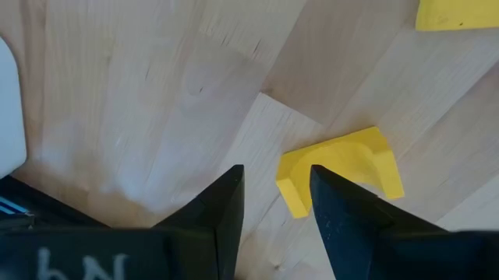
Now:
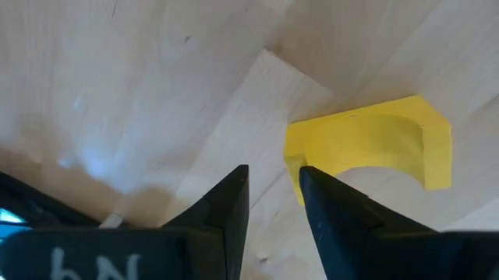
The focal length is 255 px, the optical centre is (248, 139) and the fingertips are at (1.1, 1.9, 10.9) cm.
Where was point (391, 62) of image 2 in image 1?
[353, 100]
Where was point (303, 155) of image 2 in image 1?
[294, 180]
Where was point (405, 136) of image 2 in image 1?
[368, 160]
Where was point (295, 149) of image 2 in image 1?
[287, 175]
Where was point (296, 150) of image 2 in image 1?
[288, 175]
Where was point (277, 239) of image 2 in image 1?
[286, 247]
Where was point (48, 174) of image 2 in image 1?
[93, 199]
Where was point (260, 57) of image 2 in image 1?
[257, 98]
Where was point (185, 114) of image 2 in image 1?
[200, 146]
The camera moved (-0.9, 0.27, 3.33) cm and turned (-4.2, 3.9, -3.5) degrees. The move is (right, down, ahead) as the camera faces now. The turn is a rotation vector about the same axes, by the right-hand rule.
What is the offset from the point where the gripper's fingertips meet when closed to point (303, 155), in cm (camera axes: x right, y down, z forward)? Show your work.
Match in image 1: (294, 180)
Lens distortion: small
Corrected for the turn = (294, 180) rotated by (4.2, -3.9, 3.5) degrees = (274, 163)
Disparity in x = 274 - 303 = -29 px
Pixels from centre = 274 - 248 = 26 px
Depth = (focal length * move right - pixels from centre * move ahead) / disparity = (255 * (-0.9) - 26 * 3.33) / (-29) = (-229.5 - 86.58) / (-29) = -316.08 / (-29) = 10.9 cm
Right of the camera = (x - centre x) * depth / focal length = (303 - 248) * 10.9 / 255 = 2.4 cm
Down from the camera = (y - centre y) * depth / focal length = (155 - 139) * 10.9 / 255 = 0.7 cm
Offset = (right, down, depth) - fingertips = (2.4, 0.7, 10.9) - (1.1, 1.9, 10.9) = (1.3, -1.2, 0.0) cm
Is that point where the fingertips would close? maybe
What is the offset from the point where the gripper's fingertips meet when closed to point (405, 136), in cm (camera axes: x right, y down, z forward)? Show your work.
Match in image 1: (368, 160)
Lens distortion: small
Corrected for the turn = (368, 160) rotated by (4.2, -3.9, 3.5) degrees = (346, 147)
Disparity in x = 346 - 405 = -59 px
Pixels from centre = 346 - 248 = 98 px
Depth = (focal length * move right - pixels from centre * move ahead) / disparity = (255 * (-0.9) - 98 * 3.33) / (-59) = (-229.5 - 326.34) / (-59) = -555.84 / (-59) = 9.4 cm
Right of the camera = (x - centre x) * depth / focal length = (405 - 248) * 9.4 / 255 = 5.8 cm
Down from the camera = (y - centre y) * depth / focal length = (136 - 139) * 9.4 / 255 = -0.1 cm
Offset = (right, down, depth) - fingertips = (5.8, -0.1, 9.4) - (1.1, 1.9, 10.9) = (4.7, -2.0, -1.5) cm
Is that point where the fingertips would close? no
